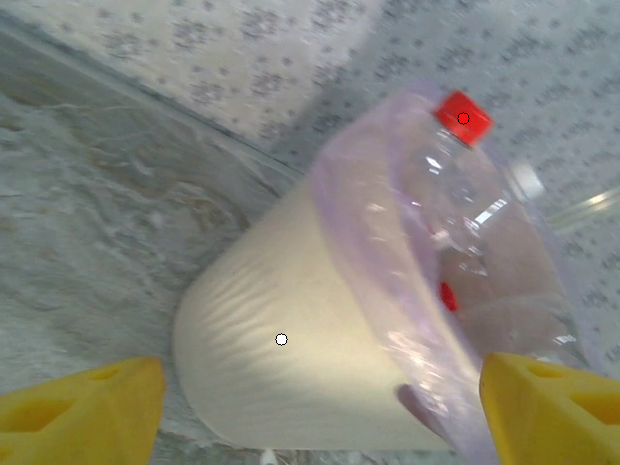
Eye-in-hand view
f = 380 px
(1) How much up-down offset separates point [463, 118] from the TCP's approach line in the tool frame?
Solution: 4.0 centimeters up.
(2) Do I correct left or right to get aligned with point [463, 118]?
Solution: Right.
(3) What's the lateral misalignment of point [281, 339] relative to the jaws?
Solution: 2.5 centimeters to the left.
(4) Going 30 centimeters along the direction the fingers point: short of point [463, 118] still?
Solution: No.
